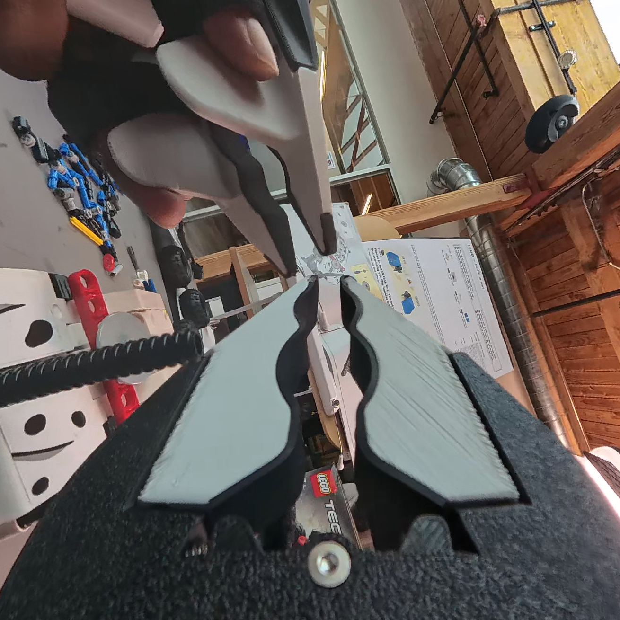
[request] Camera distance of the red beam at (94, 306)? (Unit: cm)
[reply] 13.2 cm
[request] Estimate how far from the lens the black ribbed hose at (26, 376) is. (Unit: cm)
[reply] 8.1 cm
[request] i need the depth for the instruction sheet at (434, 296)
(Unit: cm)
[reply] 65.3 cm
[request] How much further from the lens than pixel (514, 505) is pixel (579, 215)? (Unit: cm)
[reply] 282.3 cm
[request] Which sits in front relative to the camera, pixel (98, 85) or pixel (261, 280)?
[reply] pixel (98, 85)
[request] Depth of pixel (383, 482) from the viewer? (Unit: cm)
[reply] 6.9 cm
